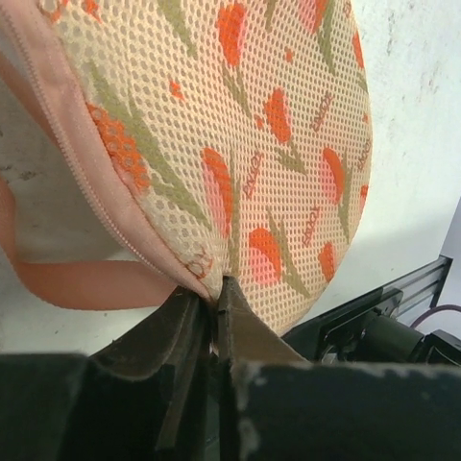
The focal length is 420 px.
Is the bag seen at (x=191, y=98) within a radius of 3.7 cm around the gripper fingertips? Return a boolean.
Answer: False
